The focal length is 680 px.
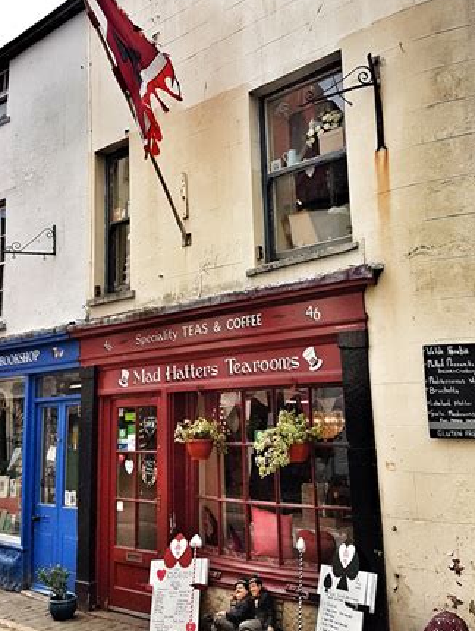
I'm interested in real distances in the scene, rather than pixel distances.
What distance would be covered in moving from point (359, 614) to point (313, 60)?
16.6 feet

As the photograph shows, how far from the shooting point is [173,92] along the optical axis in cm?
790

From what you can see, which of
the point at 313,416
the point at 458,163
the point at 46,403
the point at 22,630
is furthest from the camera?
the point at 46,403

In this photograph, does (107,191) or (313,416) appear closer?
(313,416)

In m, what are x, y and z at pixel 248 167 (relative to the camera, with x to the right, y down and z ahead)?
(0.12, -1.58, 7.14)

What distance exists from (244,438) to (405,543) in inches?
80.5

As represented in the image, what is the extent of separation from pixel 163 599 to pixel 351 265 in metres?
3.93

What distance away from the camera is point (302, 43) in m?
6.73

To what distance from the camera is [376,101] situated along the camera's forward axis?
19.7 ft

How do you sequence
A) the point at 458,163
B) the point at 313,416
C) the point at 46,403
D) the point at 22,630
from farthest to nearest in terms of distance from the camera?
the point at 46,403
the point at 22,630
the point at 313,416
the point at 458,163

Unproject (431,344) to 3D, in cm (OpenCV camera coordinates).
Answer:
(159, 24, 553)

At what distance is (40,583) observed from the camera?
9517 mm

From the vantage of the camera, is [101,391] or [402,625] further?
[101,391]

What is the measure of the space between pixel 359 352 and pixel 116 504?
4.02 metres

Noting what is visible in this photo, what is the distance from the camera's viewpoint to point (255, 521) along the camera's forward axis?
693cm

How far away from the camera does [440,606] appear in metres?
5.37

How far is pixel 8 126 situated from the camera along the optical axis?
35.7 feet

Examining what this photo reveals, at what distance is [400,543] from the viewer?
5632 millimetres

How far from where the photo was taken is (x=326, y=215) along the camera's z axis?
6.71 metres

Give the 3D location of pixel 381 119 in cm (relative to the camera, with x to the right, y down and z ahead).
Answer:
(130, -177, 596)

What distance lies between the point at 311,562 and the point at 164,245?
3.81 m

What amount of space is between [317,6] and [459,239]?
2939 millimetres

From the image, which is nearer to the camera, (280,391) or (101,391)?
(280,391)
